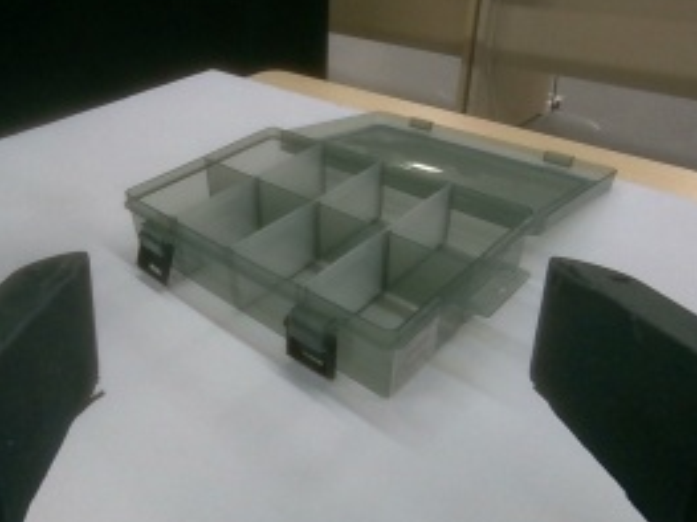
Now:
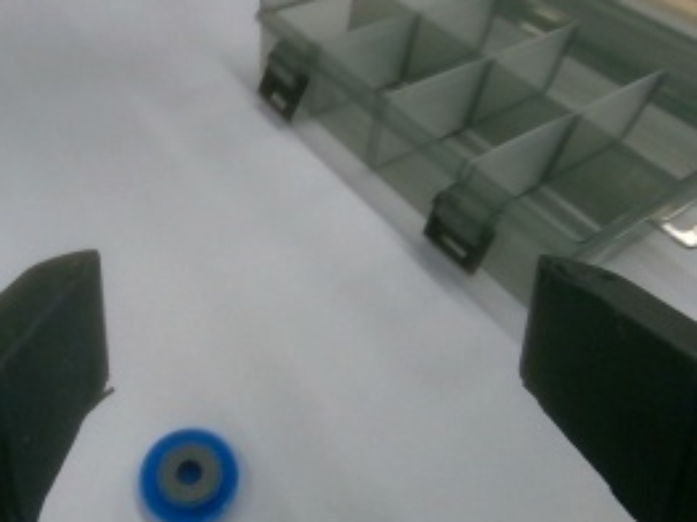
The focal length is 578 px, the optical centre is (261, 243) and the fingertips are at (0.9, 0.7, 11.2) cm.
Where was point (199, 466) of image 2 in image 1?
out of view
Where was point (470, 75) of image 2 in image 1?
[303, 217]
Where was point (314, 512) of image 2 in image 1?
out of view
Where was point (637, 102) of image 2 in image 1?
[441, 211]
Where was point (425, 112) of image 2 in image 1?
[274, 254]
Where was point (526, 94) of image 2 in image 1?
[357, 222]
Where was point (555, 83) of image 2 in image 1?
[384, 208]
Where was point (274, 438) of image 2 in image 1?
out of view
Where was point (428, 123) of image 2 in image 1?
[273, 262]
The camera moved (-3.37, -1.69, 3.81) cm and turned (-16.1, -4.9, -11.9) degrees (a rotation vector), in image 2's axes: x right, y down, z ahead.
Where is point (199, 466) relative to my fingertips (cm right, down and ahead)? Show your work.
Match in image 1: out of view, so can't triangulate
Estimated depth ≈ 17.5 cm
Right of the camera = (x - centre x) * depth / focal length = (199 - 261) * 17.5 / 578 = -1.9 cm
Down from the camera = (y - centre y) * depth / focal length = (466 - 243) * 17.5 / 578 = 6.8 cm
From the fingertips = (right, down, depth) - fingertips = (-1.9, 6.8, 17.5) - (0.9, 0.7, 11.2) = (-2.8, 6.1, 6.3) cm
If I closed now, would that point be between the fingertips? no
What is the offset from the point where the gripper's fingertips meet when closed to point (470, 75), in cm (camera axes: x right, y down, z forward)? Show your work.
Match in image 1: (303, 217)
Lens distortion: small
With the camera's turn undone = (303, 217) rotated by (16.1, 4.9, 11.9) degrees = (379, 63)
Parallax in x = 379 - 470 = -91 px
Pixels from centre = 379 - 261 = 118 px
Depth = (focal length * move right - pixels from centre * move ahead) / parallax = (578 * (-3.37) - 118 * 3.81) / (-91) = (-1947.86 - 449.58) / (-91) = -2397.44 / (-91) = 26.3 cm
Right of the camera = (x - centre x) * depth / focal length = (470 - 261) * 26.3 / 578 = 9.5 cm
Down from the camera = (y - centre y) * depth / focal length = (75 - 243) * 26.3 / 578 = -7.6 cm
From the fingertips = (right, down, depth) - fingertips = (9.5, -7.6, 26.3) - (0.9, 0.7, 11.2) = (8.6, -8.3, 15.1) cm
If I closed now, would that point be between the fingertips? no
